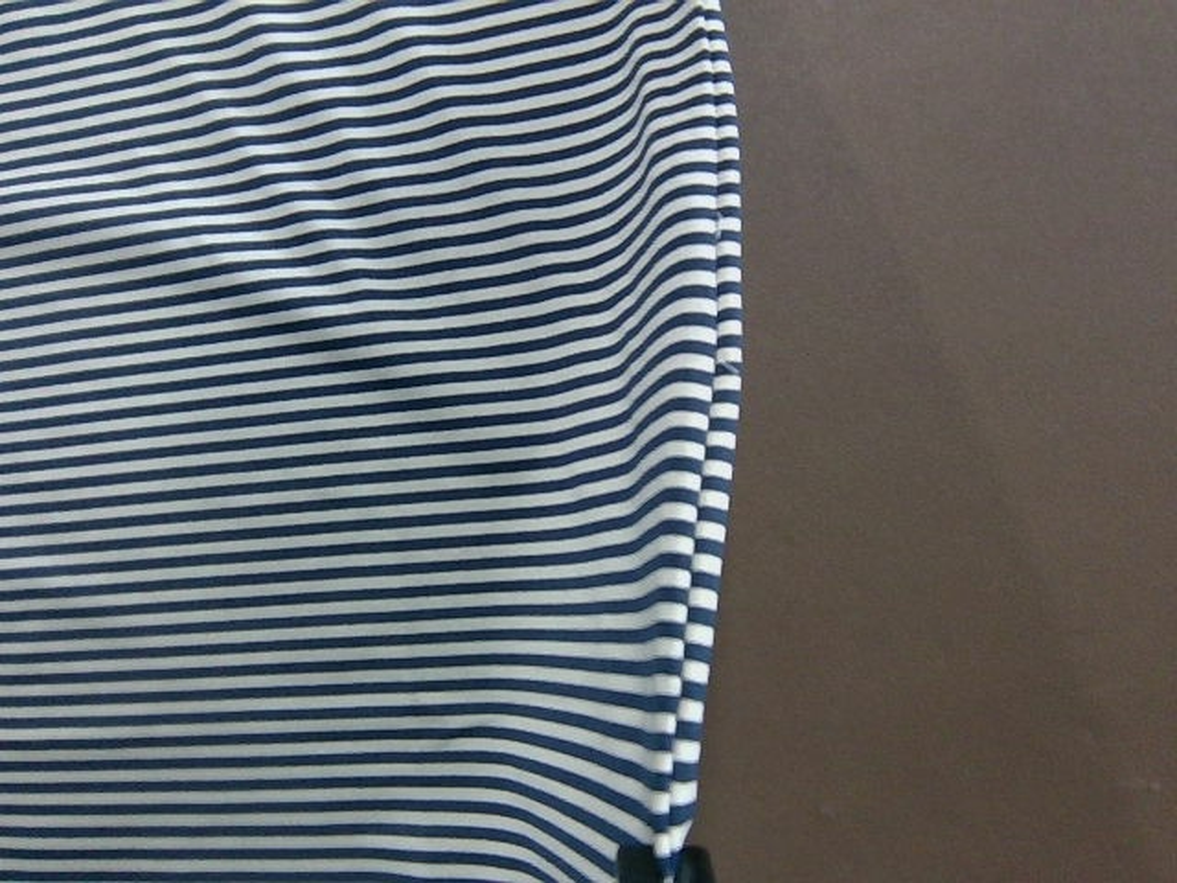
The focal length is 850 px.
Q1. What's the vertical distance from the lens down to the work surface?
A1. The camera is at 21.9 centimeters.

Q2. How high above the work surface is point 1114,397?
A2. Its height is 0.0 centimeters.

